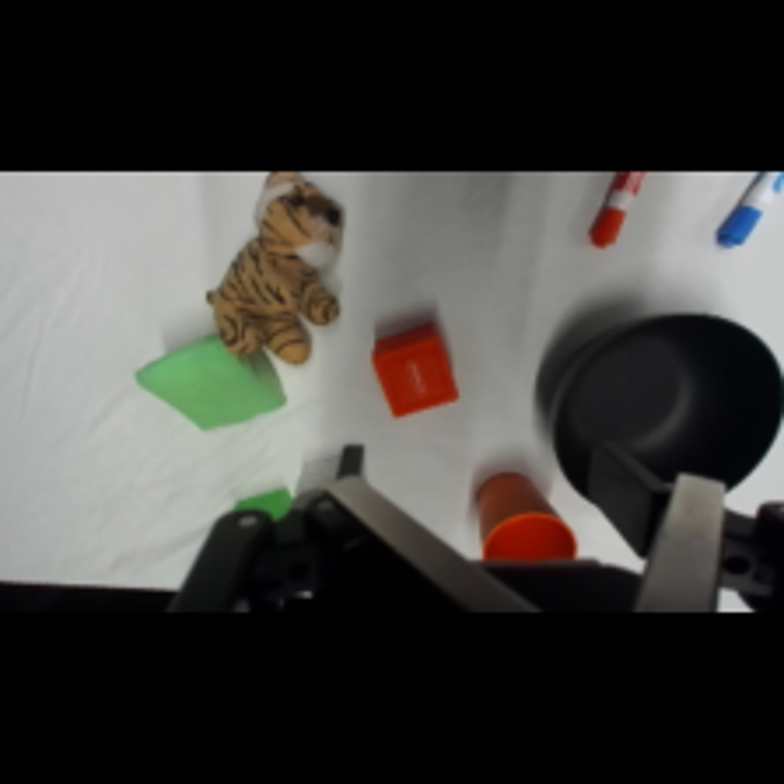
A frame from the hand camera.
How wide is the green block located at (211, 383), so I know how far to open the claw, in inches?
The estimated width of the green block located at (211, 383) is 3.6 in.
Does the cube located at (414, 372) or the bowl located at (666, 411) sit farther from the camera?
Checking the cube located at (414, 372) against the bowl located at (666, 411), the farther from the camera turns out to be the bowl.
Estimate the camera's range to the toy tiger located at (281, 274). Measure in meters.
The depth of the toy tiger located at (281, 274) is 0.305 m.
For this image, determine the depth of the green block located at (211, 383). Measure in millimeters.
From the lens, the green block located at (211, 383) is about 347 mm away.
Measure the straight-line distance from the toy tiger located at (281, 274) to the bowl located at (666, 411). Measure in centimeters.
distance from the toy tiger located at (281, 274) to the bowl located at (666, 411) is roughly 35.8 cm
